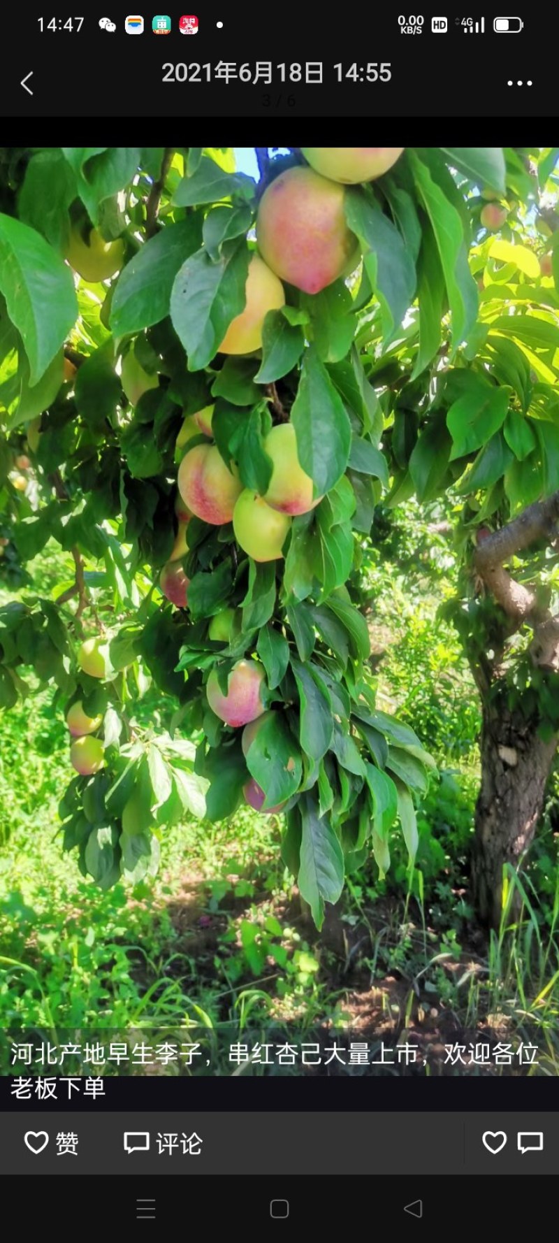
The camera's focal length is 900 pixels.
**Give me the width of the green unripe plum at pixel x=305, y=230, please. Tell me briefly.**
I'd put it at 3.9 centimetres.

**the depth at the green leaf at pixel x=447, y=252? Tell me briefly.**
Maybe 37.7 centimetres.

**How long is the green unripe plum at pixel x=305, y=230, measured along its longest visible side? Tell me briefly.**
Roughly 5.5 centimetres at its longest.

